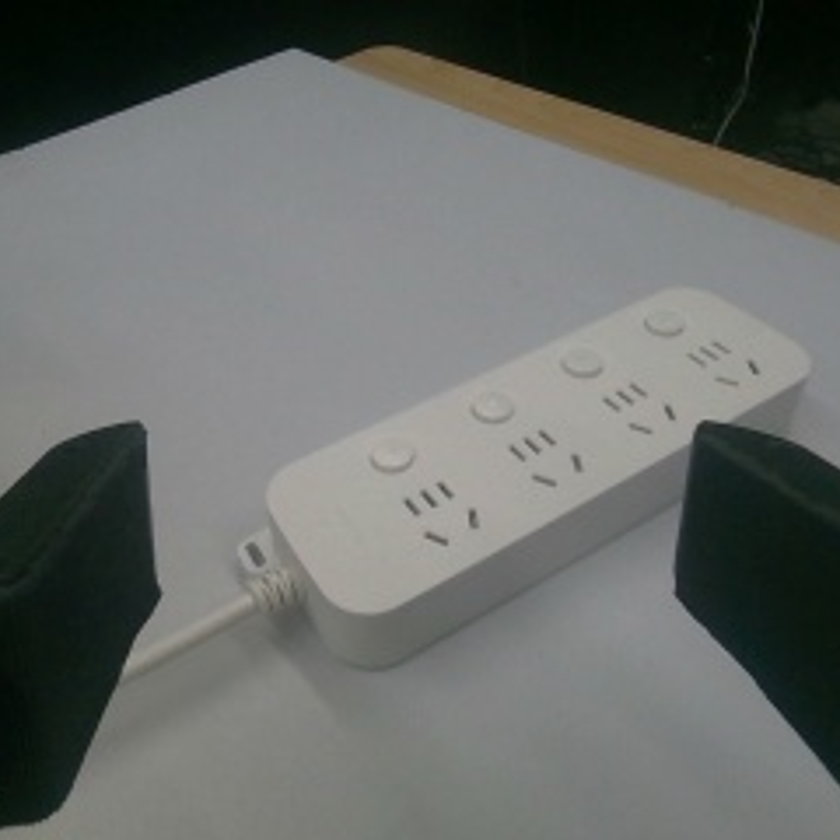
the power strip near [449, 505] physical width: 7.2 centimeters
